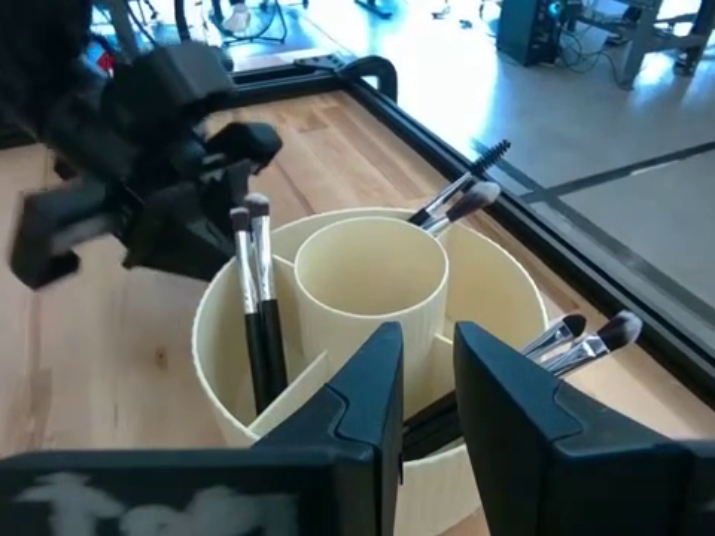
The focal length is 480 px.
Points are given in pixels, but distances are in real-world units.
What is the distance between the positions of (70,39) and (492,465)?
0.29 m

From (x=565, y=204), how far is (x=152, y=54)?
6.311 feet

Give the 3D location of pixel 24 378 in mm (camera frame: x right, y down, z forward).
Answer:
(-199, 67, 304)

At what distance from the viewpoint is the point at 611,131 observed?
94.25 inches

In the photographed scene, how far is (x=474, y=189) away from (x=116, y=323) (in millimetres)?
251

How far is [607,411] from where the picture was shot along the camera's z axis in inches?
2.54

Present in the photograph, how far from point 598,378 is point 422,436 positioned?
0.16m

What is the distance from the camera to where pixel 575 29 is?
3225 mm

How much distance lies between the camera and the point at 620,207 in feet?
6.18

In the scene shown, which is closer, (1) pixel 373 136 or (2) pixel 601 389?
(2) pixel 601 389

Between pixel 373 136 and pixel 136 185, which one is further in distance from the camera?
pixel 373 136

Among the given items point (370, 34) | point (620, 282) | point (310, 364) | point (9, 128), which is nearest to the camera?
point (310, 364)

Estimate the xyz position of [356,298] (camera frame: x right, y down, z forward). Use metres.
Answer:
(0.000, 0.014, 0.229)

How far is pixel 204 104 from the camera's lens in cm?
26.4

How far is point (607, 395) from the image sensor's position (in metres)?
0.28

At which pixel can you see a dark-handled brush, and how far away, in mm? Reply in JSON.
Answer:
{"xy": [267, 311], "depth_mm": 228}

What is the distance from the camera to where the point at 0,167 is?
0.51m

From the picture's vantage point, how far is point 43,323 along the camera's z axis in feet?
1.11
